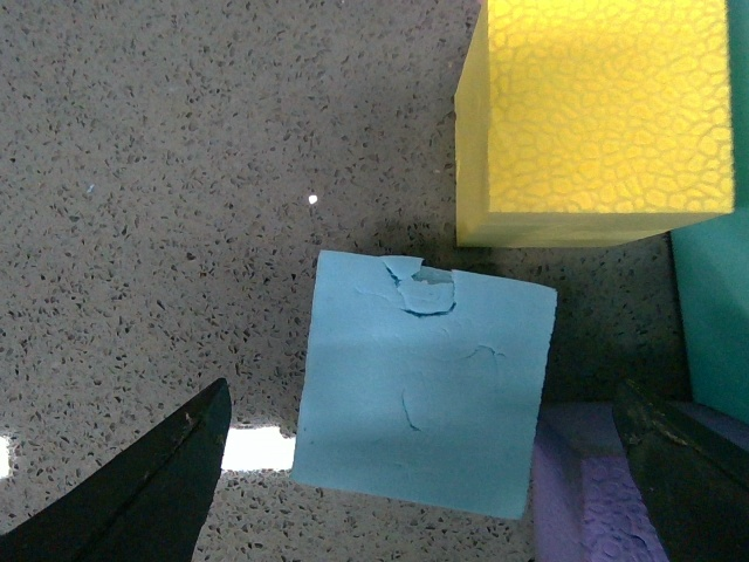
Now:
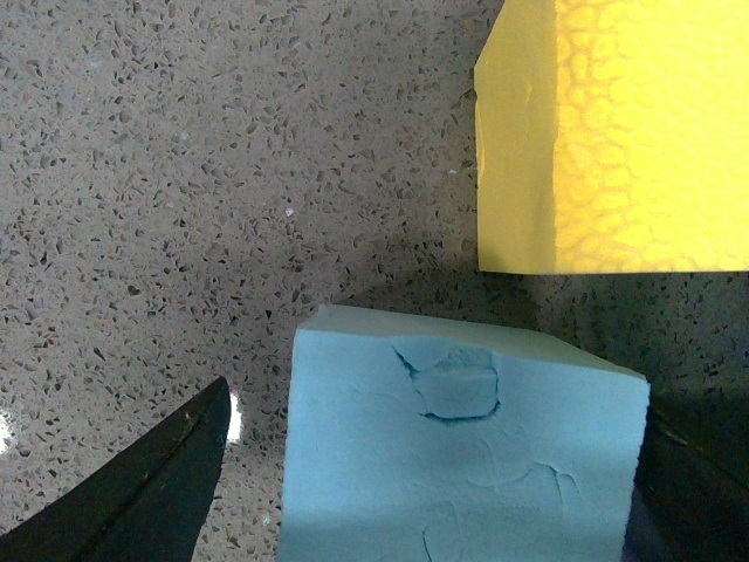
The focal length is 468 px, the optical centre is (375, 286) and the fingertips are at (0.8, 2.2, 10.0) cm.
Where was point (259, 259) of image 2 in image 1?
[288, 234]
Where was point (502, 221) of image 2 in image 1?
[466, 196]
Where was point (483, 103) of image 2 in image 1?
[459, 119]
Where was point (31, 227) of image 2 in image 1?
[116, 207]
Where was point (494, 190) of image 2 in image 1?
[464, 179]
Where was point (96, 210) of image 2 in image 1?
[166, 195]
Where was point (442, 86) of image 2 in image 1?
[430, 108]
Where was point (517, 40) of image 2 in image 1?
[474, 70]
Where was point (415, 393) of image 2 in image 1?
[398, 295]
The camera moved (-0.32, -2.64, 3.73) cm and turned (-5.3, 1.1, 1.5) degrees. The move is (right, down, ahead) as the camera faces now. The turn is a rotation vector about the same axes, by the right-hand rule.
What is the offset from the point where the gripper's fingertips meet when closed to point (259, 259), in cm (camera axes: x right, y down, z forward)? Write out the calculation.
In image 1: (288, 234)
Lens distortion: small
Without the rotation = (288, 234) rotated by (5.3, -1.1, -1.5) degrees = (275, 192)
Disparity in y = 192 - 259 = -67 px
Pixels from centre = 192 - 286 = -94 px
Depth = (focal length × move down - pixels from centre × move ahead) / disparity = (468 × (-2.64) - (-94) × 3.73) / (-67) = (-1235.52 - (-350.62)) / (-67) = -884.9 / (-67) = 13.2 cm
Right of the camera = (x - centre x) × depth / focal length = (259 - 375) × 13.2 / 468 = -3.3 cm
Down from the camera = (y - centre y) × depth / focal length = (259 - 286) × 13.2 / 468 = -0.8 cm
Offset = (right, down, depth) - fingertips = (-3.3, -0.8, 13.2) - (0.8, 2.2, 10.0) = (-4.1, -3.0, 3.2) cm
Is that point where the fingertips would close? no
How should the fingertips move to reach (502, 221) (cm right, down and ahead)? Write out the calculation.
In image 1: (466, 196)
Lens distortion: small
Without the rotation = (466, 196) rotated by (5.3, -1.1, -1.5) degrees = (456, 148)
Disparity in y = 148 - 221 = -73 px
Pixels from centre = 148 - 286 = -138 px
Depth = (focal length × move down - pixels from centre × move ahead) / disparity = (468 × (-2.64) - (-138) × 3.73) / (-73) = (-1235.52 - (-514.74)) / (-73) = -720.78 / (-73) = 9.9 cm
Right of the camera = (x - centre x) × depth / focal length = (502 - 375) × 9.9 / 468 = 2.7 cm
Down from the camera = (y - centre y) × depth / focal length = (221 - 286) × 9.9 / 468 = -1.4 cm
Offset = (right, down, depth) - fingertips = (2.7, -1.4, 9.9) - (0.8, 2.2, 10.0) = (1.9, -3.6, -0.1) cm
Is that point where the fingertips would close? no
